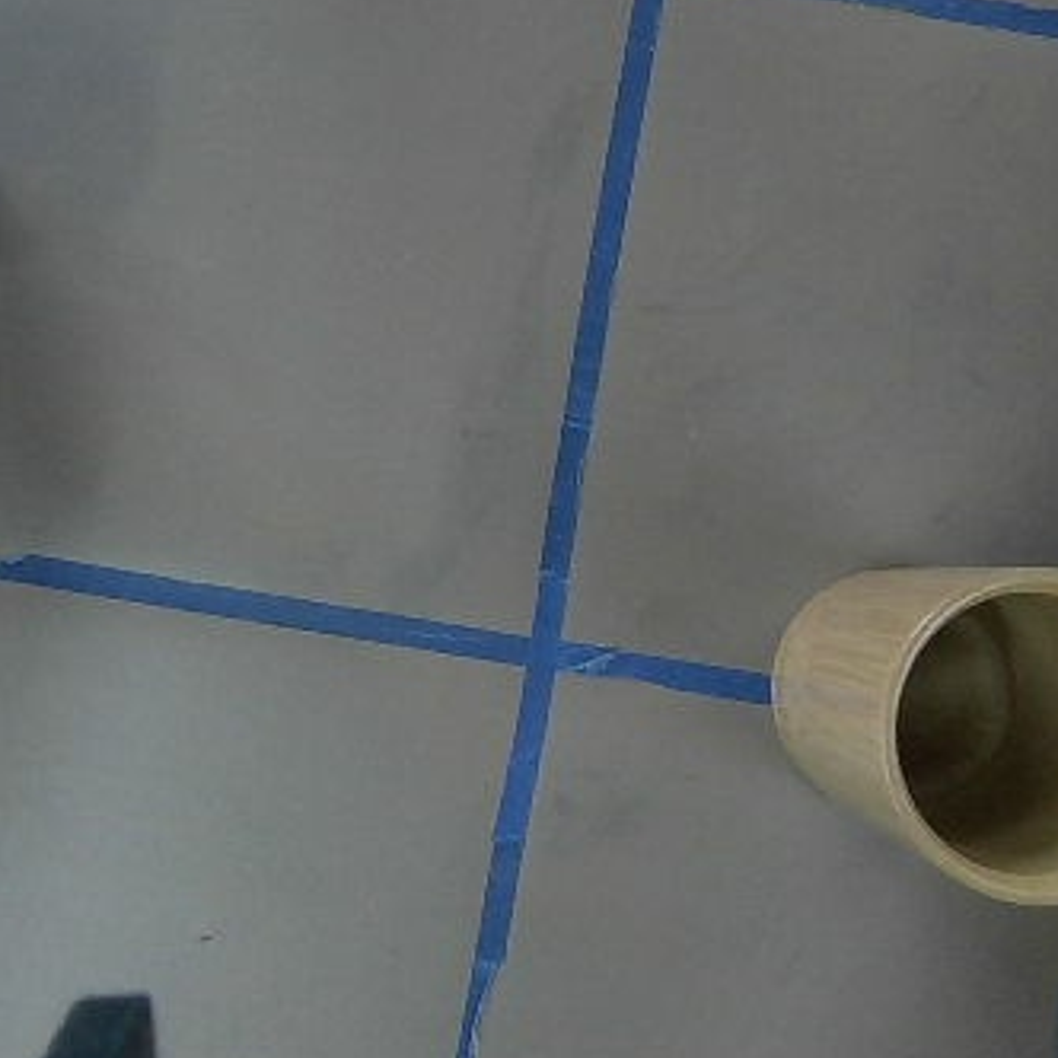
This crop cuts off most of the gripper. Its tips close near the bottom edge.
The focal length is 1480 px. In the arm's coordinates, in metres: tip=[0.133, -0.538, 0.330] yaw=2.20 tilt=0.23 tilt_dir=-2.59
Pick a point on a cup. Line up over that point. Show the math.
Cup: at (1008, 721)
Going straight down, the gripper lands at: (514, 774)
Offset right in the image: about 0.157 m
Offset up in the image: about 0.015 m
Image right, in the arm's axes = (cos(yaw), sin(yaw)) = (cos(2.20), sin(2.20)) = (-0.589, 0.808)
Image up, in the arm's axes = (-sin(yaw), cos(yaw)) = (-0.808, -0.589)
Move = offset right * image right + offset up * image up = 0.157 * (-0.589, 0.808) + 0.015 * (-0.808, -0.589) = (-0.105, 0.118) m
Goal = tip + move = (0.133, -0.538) + (-0.105, 0.118) = (0.028, -0.420) m
Length of the move = sqrt((-0.105)^2 + 0.118^2) = 0.158 m
Lined up before the move (within 0.02 m)? 0.158 >= 0.02, so no
